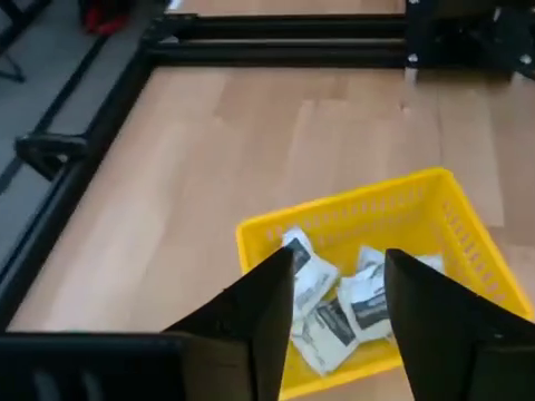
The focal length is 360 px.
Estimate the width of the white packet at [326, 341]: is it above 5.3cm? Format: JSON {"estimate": false}
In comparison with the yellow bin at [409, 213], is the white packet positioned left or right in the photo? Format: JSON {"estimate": "left"}
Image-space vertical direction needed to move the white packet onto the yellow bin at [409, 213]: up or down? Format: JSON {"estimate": "up"}
